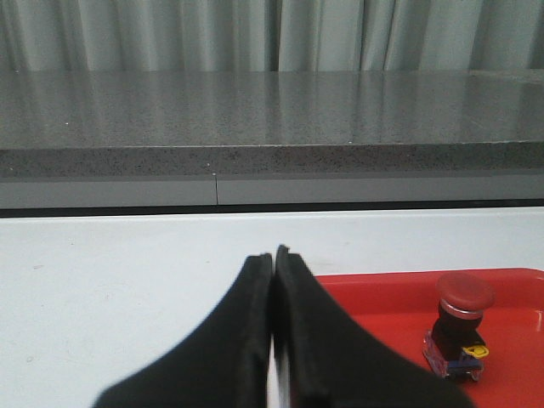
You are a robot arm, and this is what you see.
what is distance of the spot at (405, 300) to the camera
Round it. Reply in plain English.
Answer:
Measured from the camera, the spot at (405, 300) is 38 cm away.
Estimate the camera's range to the spot at (294, 250). Round it. Reply in plain English.
Answer:
The spot at (294, 250) is at a depth of 49 cm.
Give me the range from the camera to the spot at (134, 366). Round it. Reply in plain English.
Answer:
Measured from the camera, the spot at (134, 366) is 33 cm away.
